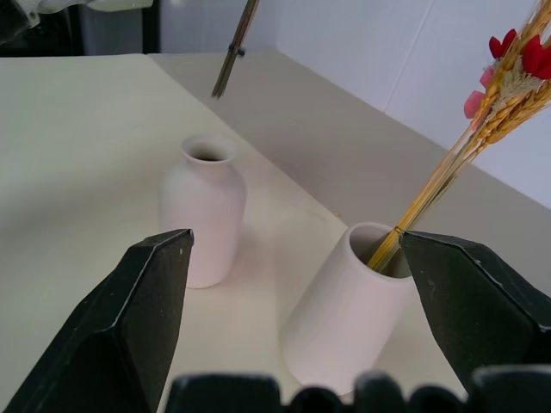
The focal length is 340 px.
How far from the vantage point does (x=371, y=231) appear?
248mm

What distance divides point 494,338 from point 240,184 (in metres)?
0.241

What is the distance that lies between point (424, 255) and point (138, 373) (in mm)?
73

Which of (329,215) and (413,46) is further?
(413,46)

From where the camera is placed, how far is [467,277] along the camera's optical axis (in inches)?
2.86

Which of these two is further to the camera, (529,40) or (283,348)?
(283,348)

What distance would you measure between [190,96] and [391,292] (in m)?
0.575

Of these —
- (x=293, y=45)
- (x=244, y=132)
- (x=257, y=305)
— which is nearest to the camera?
(x=257, y=305)

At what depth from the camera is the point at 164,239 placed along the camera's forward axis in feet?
0.273

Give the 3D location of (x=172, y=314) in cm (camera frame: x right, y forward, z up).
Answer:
(-2.4, 8.4, -2.7)

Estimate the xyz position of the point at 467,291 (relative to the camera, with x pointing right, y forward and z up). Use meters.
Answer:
(0.042, 0.073, -0.019)

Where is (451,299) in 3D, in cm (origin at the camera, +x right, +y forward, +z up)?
(4.2, 7.8, -2.2)

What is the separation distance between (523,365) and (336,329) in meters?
0.193

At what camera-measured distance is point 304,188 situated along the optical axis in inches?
20.01

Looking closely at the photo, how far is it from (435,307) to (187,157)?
21.2cm

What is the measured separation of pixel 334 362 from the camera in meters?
0.259

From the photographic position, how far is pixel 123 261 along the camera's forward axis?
0.233 feet

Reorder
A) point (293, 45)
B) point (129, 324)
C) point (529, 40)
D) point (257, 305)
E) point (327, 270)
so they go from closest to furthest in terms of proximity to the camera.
point (129, 324), point (529, 40), point (327, 270), point (257, 305), point (293, 45)

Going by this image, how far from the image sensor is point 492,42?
0.669 ft

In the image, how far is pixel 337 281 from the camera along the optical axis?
23.2 centimetres

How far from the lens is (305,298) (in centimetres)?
27.4

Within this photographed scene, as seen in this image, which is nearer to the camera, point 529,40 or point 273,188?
point 529,40

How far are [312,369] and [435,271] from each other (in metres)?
0.219
